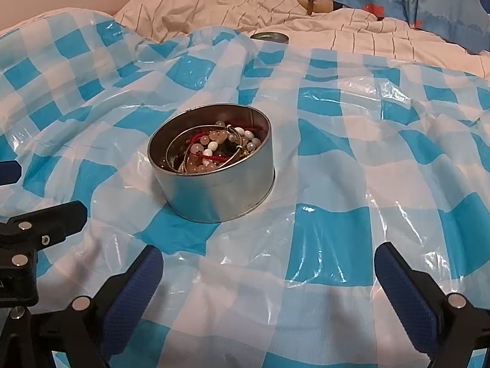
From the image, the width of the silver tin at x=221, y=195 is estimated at 0.09 metres.
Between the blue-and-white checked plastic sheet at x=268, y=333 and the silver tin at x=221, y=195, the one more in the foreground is the blue-and-white checked plastic sheet.
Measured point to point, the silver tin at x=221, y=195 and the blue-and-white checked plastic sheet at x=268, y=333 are 0.09 metres apart.
